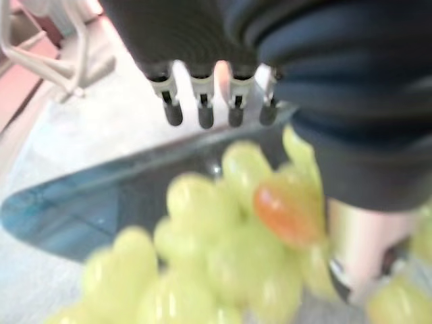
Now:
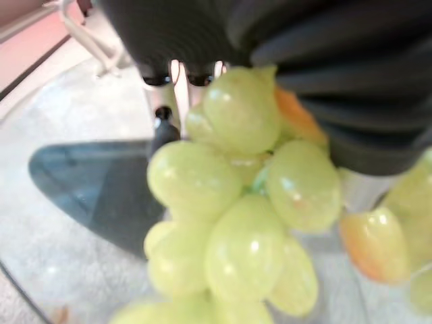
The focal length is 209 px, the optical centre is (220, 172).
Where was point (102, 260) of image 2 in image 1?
hidden
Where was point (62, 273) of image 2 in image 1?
hidden
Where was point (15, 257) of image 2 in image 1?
[50, 303]
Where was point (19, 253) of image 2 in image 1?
[52, 298]
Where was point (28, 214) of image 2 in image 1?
[52, 257]
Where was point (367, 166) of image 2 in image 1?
on the gripper
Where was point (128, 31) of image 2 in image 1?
on the gripper
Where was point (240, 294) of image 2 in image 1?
out of view
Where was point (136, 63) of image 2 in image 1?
on the gripper
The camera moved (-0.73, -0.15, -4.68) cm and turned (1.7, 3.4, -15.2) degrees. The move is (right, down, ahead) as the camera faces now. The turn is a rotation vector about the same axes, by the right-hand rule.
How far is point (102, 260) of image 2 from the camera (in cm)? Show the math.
Match in image 1: hidden, so can't triangulate
Estimated depth ≈ 53.3 cm
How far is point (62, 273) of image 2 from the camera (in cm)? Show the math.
Match in image 1: hidden, so can't triangulate
Estimated depth ≈ 51.7 cm
